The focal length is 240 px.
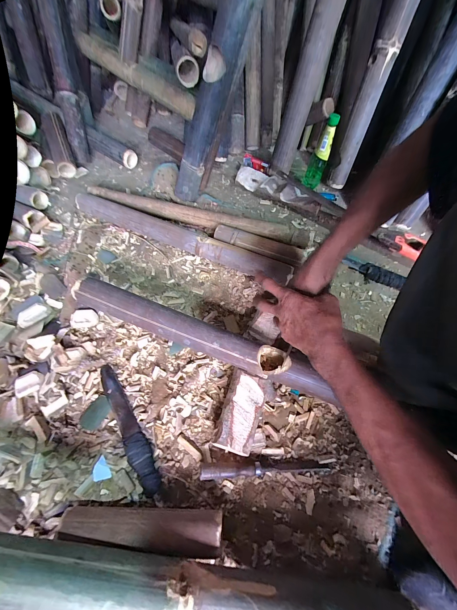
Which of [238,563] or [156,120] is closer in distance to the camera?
[238,563]

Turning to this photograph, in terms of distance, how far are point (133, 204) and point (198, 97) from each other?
1.069 feet

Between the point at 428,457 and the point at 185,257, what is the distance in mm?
614

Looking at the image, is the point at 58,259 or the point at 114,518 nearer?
the point at 114,518

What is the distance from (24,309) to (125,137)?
775 millimetres

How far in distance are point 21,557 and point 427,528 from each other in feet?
1.486

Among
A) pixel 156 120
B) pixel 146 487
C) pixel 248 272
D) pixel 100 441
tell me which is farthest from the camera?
pixel 156 120

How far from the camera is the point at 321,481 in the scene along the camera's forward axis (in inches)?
17.43

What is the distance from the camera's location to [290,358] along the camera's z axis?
17.92 inches

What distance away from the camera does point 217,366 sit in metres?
0.535

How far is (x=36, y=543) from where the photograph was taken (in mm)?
316

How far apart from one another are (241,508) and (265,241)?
0.571 metres

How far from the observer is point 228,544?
0.395 metres

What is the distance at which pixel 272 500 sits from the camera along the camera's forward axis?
16.71 inches

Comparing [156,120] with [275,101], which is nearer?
[275,101]

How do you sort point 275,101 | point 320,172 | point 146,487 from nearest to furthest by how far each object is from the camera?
point 146,487 < point 320,172 < point 275,101

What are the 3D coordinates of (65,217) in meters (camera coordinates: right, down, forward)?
(-0.492, -0.264, 0.724)

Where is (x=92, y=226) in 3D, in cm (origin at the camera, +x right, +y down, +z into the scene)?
(-40.5, -23.5, 71.6)

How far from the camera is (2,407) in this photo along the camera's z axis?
0.464 m

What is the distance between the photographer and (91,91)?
912mm

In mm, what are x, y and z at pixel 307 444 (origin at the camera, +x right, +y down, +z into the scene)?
(156, 274, 473)

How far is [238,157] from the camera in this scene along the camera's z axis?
90.7 centimetres

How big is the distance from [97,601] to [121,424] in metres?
0.216
